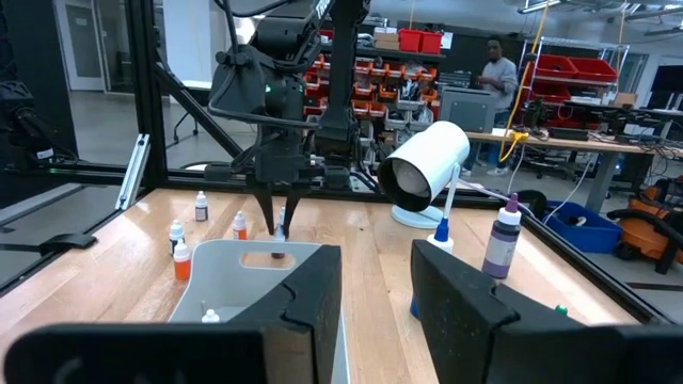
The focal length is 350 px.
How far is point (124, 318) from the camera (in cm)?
34.3
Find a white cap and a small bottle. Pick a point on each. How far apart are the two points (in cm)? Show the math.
White cap: at (181, 251), depth: about 40.6 cm
Small bottle: at (506, 228), depth: about 44.9 cm
Gap in the image plane: about 40.2 cm
Depth gap = 44.9 - 40.6 = 4.3 cm
Total distance = sqrt(gap in the image plane^2 + depth gap^2) = sqrt(40.2^2 + 4.3^2) = 40.4 cm
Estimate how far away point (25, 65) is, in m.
2.161
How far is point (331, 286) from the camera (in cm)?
7.6
